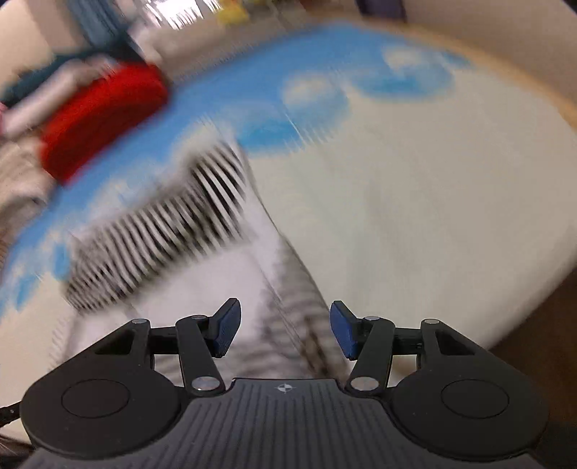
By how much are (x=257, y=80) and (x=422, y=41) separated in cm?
52.6

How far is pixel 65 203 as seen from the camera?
0.727 meters

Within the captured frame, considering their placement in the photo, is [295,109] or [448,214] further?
[295,109]

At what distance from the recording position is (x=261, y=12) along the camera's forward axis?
1.004 meters

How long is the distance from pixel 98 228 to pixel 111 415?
59.5cm

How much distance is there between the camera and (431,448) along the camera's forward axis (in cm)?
3.4

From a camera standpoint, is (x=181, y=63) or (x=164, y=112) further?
(x=181, y=63)

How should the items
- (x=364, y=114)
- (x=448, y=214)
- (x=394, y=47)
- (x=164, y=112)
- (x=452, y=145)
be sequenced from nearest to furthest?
1. (x=448, y=214)
2. (x=452, y=145)
3. (x=364, y=114)
4. (x=394, y=47)
5. (x=164, y=112)

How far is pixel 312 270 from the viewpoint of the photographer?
29.7 centimetres

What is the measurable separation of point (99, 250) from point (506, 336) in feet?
2.025

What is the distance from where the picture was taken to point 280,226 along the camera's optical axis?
0.344 m

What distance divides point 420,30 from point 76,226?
1.182 m

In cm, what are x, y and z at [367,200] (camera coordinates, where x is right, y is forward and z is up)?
(10.2, 32.7, 5.4)

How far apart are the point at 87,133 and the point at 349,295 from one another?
103.2 centimetres

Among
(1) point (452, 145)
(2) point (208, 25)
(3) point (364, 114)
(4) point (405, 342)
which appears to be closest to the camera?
(4) point (405, 342)

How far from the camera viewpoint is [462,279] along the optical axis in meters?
0.234

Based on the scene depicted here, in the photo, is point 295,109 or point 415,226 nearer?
point 415,226

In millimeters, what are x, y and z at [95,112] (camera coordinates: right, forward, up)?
(-674, 687, 459)

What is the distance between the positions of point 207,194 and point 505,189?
451 mm

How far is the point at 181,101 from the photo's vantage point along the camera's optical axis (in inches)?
32.52

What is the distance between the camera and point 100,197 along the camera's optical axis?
0.614 m

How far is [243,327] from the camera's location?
274mm

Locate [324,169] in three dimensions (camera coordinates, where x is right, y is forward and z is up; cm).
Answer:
(5.4, 38.2, 10.7)
